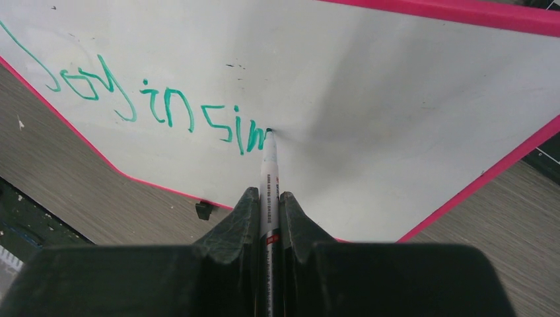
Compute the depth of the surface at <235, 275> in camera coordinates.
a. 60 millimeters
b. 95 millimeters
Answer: a
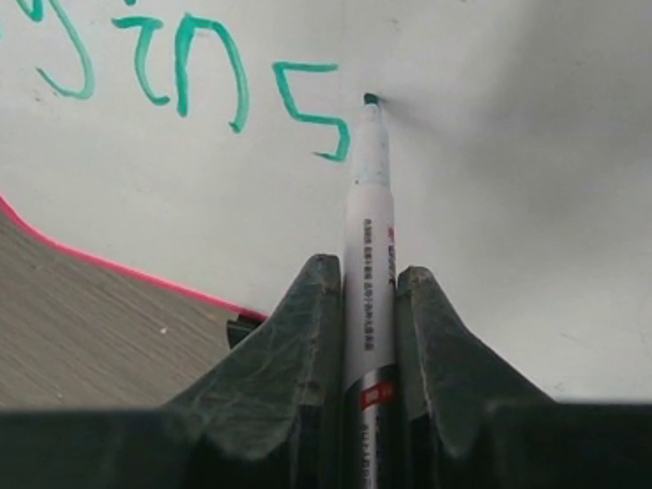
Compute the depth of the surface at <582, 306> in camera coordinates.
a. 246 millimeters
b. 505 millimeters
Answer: a
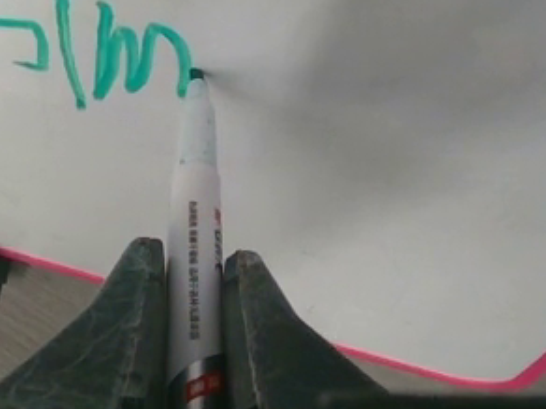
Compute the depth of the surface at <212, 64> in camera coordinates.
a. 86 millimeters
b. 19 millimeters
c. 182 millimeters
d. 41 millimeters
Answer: c
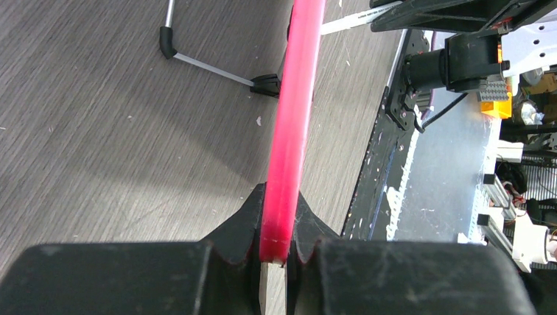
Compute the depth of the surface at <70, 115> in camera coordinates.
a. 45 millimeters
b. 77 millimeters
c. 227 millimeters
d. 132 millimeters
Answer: c
